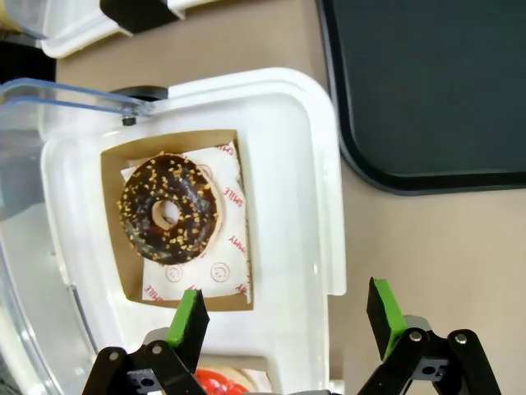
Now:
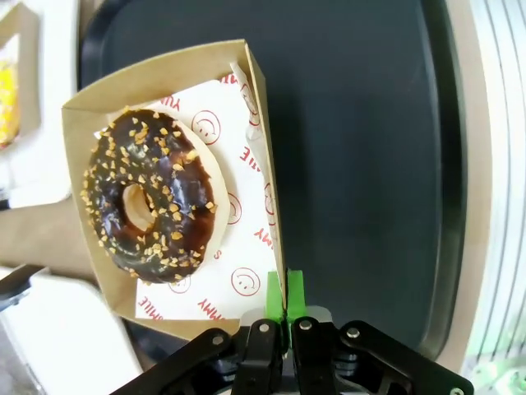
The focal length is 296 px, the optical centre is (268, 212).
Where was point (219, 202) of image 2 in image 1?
moved
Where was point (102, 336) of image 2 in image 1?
[270, 158]
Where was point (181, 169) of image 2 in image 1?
moved
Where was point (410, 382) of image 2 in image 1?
on the gripper
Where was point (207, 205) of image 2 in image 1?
moved
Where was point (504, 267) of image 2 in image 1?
out of view
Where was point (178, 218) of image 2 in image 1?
moved
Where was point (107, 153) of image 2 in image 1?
moved
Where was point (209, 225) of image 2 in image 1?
moved
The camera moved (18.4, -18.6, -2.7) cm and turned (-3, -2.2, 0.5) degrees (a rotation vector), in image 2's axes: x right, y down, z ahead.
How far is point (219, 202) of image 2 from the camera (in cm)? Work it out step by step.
In image 1: it moved, so can't triangulate
Estimated depth ≈ 13.4 cm
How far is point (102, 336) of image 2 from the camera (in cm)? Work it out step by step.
In image 1: (270, 158)
Lens distortion: too large to triangulate
Estimated depth ≈ 25.9 cm
